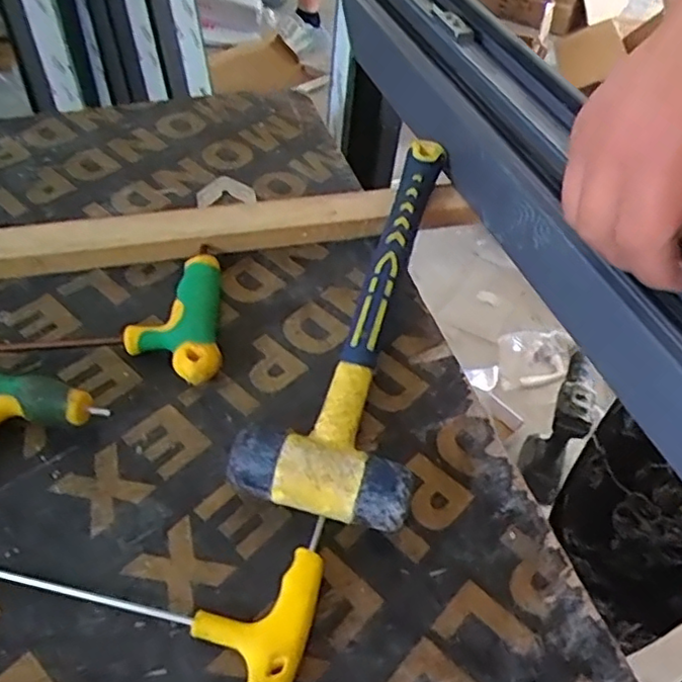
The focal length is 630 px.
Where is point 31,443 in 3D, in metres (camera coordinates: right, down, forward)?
(-0.142, 0.047, 0.290)

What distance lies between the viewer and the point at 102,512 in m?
0.273

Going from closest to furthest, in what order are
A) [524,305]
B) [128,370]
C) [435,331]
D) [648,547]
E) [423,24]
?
[128,370], [435,331], [423,24], [648,547], [524,305]

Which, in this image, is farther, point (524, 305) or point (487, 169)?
point (524, 305)

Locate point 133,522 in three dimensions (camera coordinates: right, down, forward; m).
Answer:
(-0.089, 0.078, 0.272)

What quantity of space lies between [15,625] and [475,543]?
0.187m

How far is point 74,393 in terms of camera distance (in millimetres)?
288

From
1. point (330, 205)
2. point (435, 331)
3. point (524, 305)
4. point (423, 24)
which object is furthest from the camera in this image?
point (524, 305)

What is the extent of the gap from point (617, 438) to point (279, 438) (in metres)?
0.438

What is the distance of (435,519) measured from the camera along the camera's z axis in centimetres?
28.4

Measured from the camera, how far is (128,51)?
1.065 meters

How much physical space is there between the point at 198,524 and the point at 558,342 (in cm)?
129.8

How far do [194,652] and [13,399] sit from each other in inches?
5.47

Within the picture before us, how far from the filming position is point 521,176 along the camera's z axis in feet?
1.182

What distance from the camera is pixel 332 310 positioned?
36.4 cm

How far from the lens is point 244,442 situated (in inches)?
10.57

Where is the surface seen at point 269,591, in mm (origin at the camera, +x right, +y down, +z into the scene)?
(-29, 100, 254)

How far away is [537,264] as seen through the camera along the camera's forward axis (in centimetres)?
34.4

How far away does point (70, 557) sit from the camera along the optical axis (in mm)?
261

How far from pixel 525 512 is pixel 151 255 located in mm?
249

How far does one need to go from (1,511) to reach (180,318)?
119 millimetres

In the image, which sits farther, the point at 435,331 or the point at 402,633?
the point at 435,331

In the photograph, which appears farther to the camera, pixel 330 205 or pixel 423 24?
pixel 423 24
